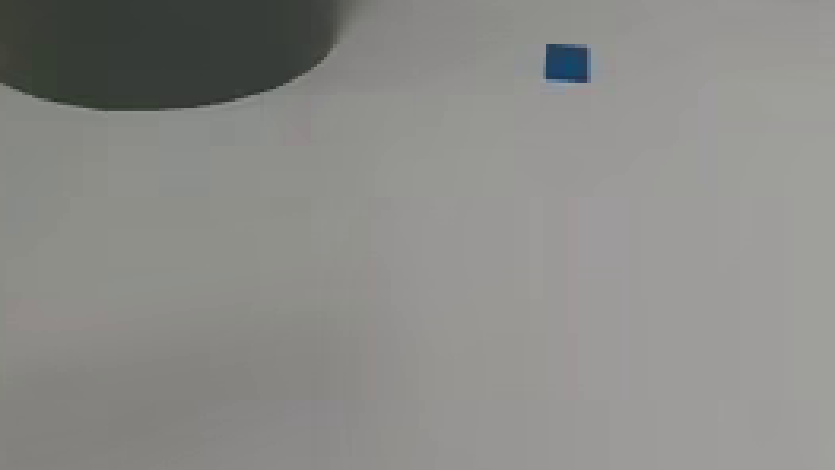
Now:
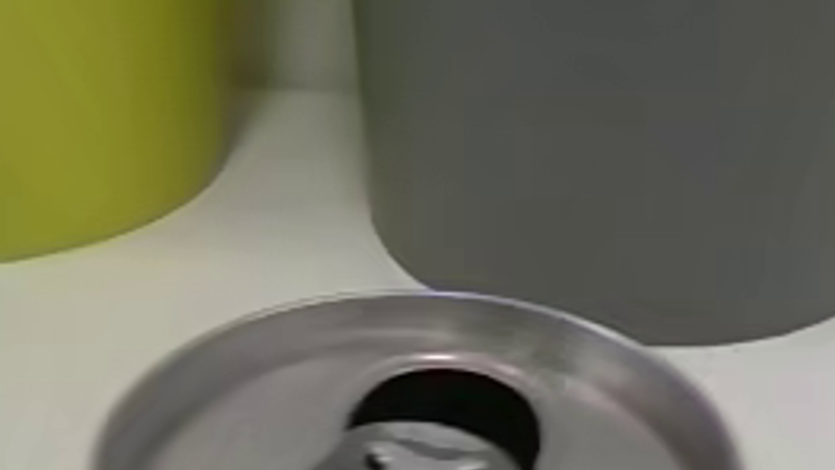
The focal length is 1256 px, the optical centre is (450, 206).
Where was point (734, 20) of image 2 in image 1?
out of view
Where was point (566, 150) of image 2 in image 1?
out of view
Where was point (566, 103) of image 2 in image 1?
out of view
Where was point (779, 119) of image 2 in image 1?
out of view
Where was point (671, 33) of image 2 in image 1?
out of view
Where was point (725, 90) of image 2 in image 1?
out of view
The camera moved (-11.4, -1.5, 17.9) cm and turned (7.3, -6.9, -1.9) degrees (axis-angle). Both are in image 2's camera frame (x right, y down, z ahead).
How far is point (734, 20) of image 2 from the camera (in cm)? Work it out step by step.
In image 1: out of view, so can't triangulate
Depth by eye ≈ 28.9 cm
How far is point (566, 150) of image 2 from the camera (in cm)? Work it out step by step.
In image 1: out of view, so can't triangulate
Depth by eye ≈ 30.9 cm
